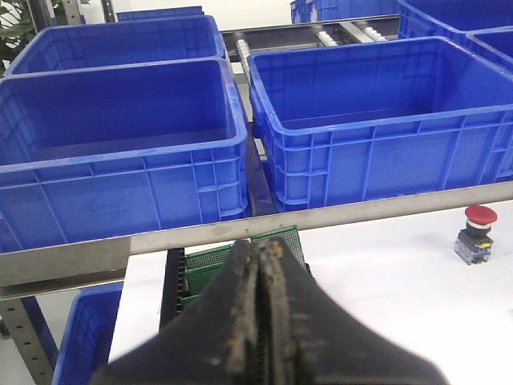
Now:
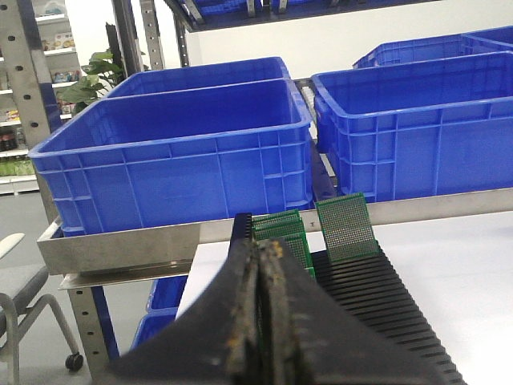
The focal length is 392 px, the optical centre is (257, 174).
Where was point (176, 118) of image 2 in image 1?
[97, 98]
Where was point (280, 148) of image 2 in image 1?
[215, 164]
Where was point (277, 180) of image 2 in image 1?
[212, 193]
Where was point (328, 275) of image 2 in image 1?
hidden
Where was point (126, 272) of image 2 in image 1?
[52, 282]
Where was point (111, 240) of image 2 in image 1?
[31, 256]
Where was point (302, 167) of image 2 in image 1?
[237, 178]
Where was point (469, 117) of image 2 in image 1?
[399, 132]
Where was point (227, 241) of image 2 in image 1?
[162, 251]
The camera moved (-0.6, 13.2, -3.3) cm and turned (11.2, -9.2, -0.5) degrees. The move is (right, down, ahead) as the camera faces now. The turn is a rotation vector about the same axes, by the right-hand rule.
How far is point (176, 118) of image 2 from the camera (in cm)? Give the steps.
Same point in image 1: (97, 98)
Lens distortion: small
Corrected for the turn = (97, 98) rotated by (-11.2, 9.2, 0.5) degrees = (169, 176)
Disparity in y = 176 - 118 = 58 px
Pixels from centre = 176 - 174 = 2 px
Depth = (focal length · move down - pixels from centre · move ahead) / disparity = (392 · 13.2 - 2 · (-3.3)) / 58 = (5174.4 - (-6.6)) / 58 = 5181 / 58 = 89.3 cm
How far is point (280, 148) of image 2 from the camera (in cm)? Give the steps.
Same point in image 1: (215, 164)
Lens distortion: small
Corrected for the turn = (215, 164) rotated by (-11.2, 9.2, 0.5) degrees = (278, 241)
Disparity in y = 241 - 148 = 93 px
Pixels from centre = 241 - 174 = 67 px
Depth = (focal length · move down - pixels from centre · move ahead) / disparity = (392 · 13.2 - 67 · (-3.3)) / 93 = (5174.4 - (-221.1)) / 93 = 5395.5 / 93 = 58.0 cm
